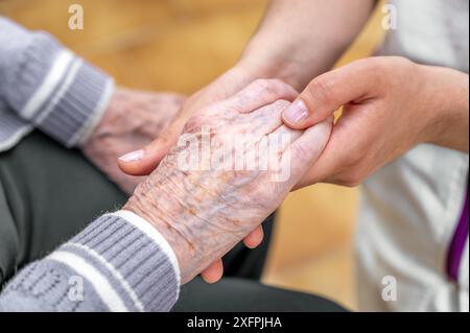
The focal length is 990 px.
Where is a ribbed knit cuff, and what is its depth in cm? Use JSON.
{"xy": [124, 263], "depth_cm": 67.6}
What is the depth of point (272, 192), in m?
0.732
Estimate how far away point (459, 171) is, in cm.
93.1
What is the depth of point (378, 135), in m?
0.788
